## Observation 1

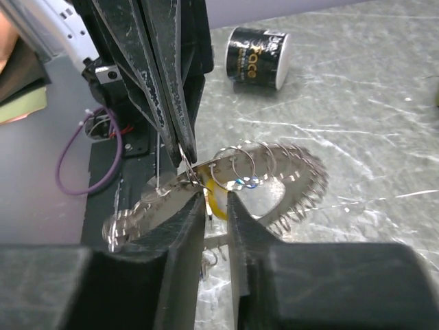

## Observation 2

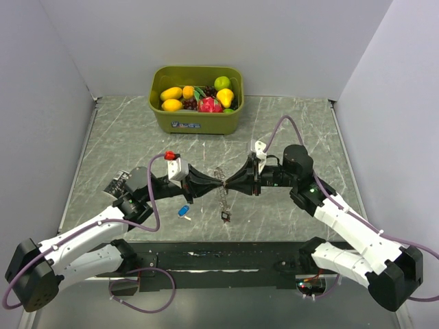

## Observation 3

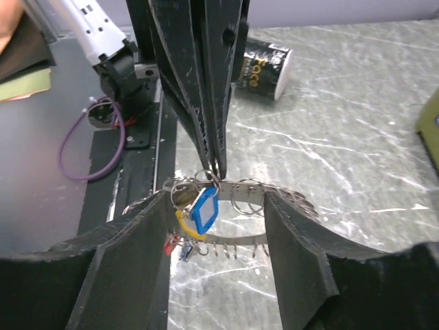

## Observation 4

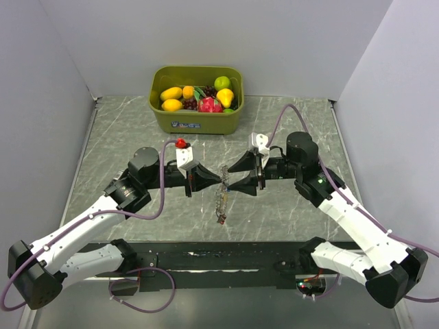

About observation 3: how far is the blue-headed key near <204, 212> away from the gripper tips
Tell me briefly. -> Straight-line range from the fingertips to the blue-headed key near <204, 212>: 1 inch.
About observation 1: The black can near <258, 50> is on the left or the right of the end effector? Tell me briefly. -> With respect to the fingers, the black can near <258, 50> is located on the right.
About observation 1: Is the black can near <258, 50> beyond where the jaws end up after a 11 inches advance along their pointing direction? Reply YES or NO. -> YES
